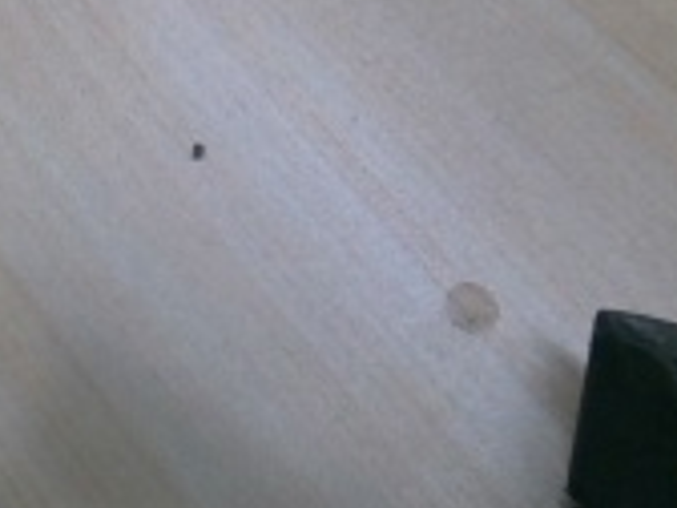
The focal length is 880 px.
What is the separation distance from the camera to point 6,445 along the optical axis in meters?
0.109

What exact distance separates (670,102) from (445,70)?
0.094ft

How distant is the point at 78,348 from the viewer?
0.371 feet

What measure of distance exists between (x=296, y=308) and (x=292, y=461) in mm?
20

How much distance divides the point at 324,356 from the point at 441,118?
0.119ft

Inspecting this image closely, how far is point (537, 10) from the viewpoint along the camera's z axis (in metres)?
0.129

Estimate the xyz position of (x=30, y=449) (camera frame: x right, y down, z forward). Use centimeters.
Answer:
(-4.0, 2.6, 10.9)

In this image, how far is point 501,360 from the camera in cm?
11.3

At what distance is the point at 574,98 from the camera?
0.125 metres

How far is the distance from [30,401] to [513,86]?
0.077 metres

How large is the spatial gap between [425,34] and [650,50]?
0.029 m

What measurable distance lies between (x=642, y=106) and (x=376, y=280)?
4.1cm

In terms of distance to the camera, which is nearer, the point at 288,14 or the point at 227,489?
the point at 227,489

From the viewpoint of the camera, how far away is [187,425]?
0.110m

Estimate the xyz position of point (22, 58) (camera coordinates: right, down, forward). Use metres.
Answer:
(-0.047, -0.030, 0.127)

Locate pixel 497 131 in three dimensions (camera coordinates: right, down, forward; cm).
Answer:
(2.0, -1.6, 12.3)

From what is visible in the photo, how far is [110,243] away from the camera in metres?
0.118

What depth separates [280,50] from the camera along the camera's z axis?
12.7cm

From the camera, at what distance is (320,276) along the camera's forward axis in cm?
11.6

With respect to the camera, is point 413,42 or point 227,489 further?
point 413,42
